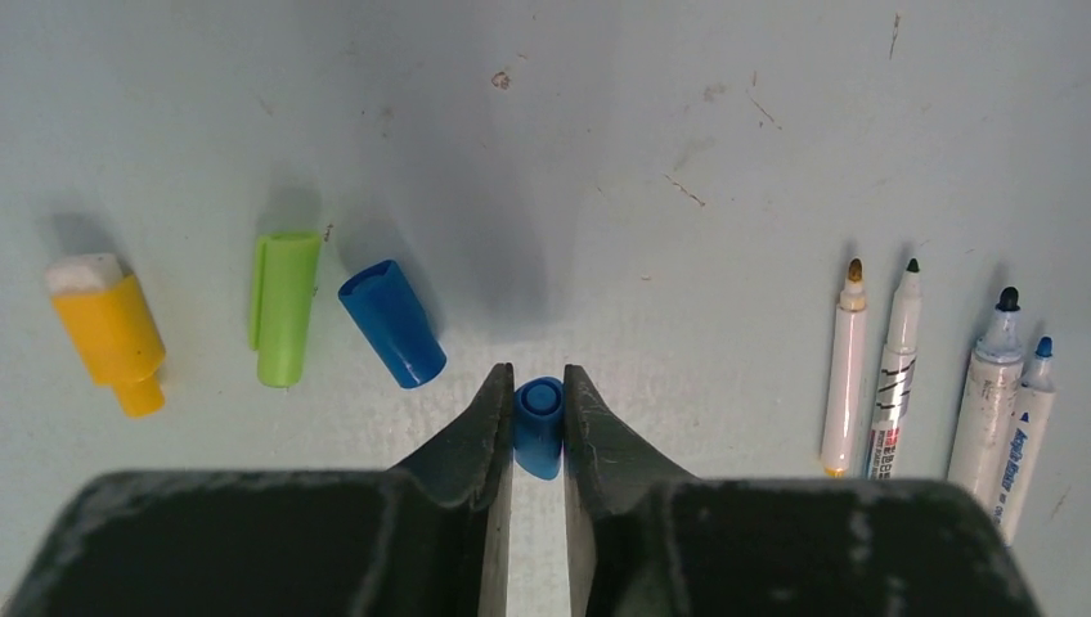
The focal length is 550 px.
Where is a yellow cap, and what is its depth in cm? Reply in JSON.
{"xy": [107, 321], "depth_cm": 12.6}
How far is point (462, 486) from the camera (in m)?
0.07
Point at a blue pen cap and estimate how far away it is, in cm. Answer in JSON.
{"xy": [376, 296], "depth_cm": 13.6}
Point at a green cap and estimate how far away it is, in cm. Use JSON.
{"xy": [286, 251], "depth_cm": 12.8}
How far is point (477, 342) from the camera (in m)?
0.16
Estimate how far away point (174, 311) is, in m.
0.14
